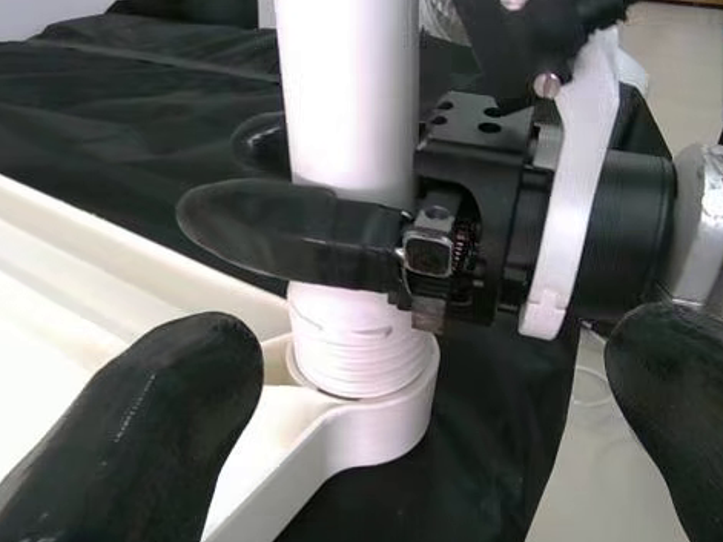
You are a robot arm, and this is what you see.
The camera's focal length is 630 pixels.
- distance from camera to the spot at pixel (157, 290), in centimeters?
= 30.8
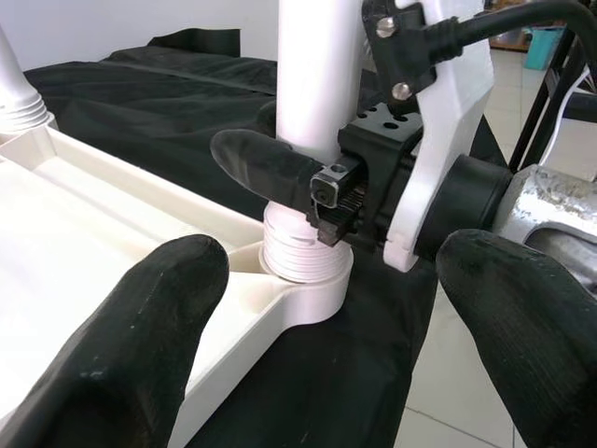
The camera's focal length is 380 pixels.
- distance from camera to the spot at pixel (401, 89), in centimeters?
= 11.9
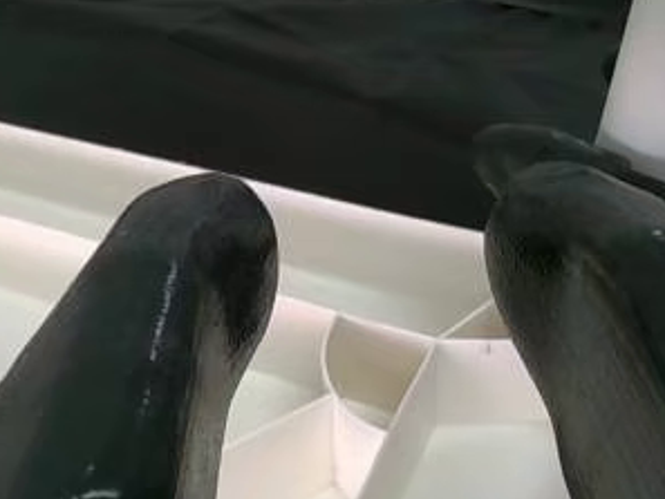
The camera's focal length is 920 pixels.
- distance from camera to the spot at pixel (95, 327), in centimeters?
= 6.8
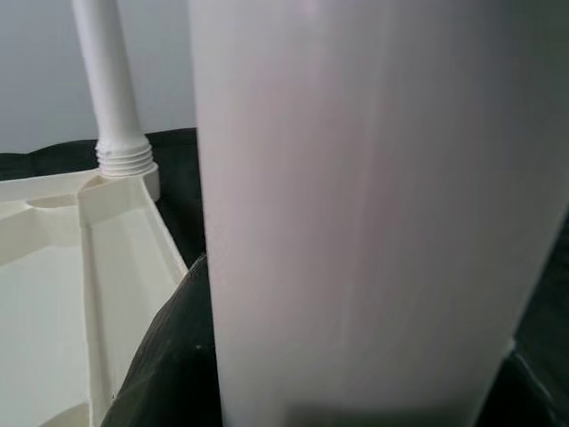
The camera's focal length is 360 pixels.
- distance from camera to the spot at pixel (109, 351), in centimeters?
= 17.2
